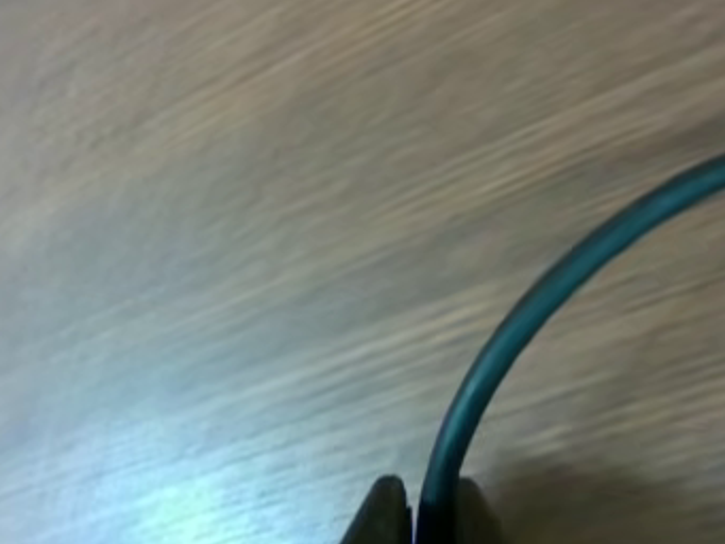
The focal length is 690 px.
<question>Depth of the point at (249, 273) from the viewer? Give it in metres.</question>
<answer>0.140</answer>
<question>How far away from the viewer does the point at (58, 168) sit? Give it in metres.</question>
<answer>0.179</answer>
<question>Depth to the point at (558, 96), please. Give it in metres.</question>
<answer>0.119</answer>
<question>Find the distance between the point at (566, 32) and the camera. Give it in metres.</question>
<answer>0.122</answer>
<question>Determine whether the point at (456, 377) is positioned at a distance of less than 0.06 metres from the camera. (Y/N)</question>
<answer>N.</answer>
